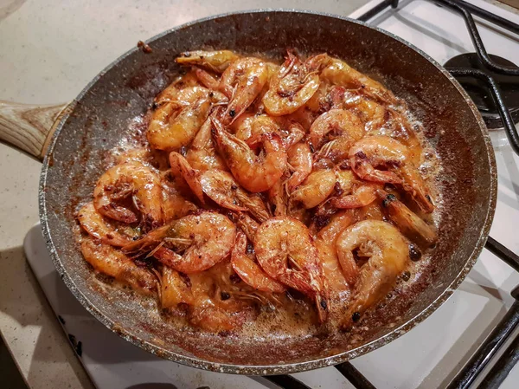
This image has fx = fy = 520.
- Along the viewing direction, how far away is the shrimp at 190,242 (centimetres)? Answer in a sentence.
- I'd estimate 34.9 cm.
- The shrimp at 190,242: how wide (centimetres)? Tell me briefly.
- Probably around 3.7 cm.
- Before the grasp: does the pan rim fit within a 44 cm grip aperture? True or false?
- true
- Estimate the true distance between the pan rim at 291,366 and the shrimp at 190,242. In centimetres, please. Tell me briefly.
- Somewhere around 10.7 cm.
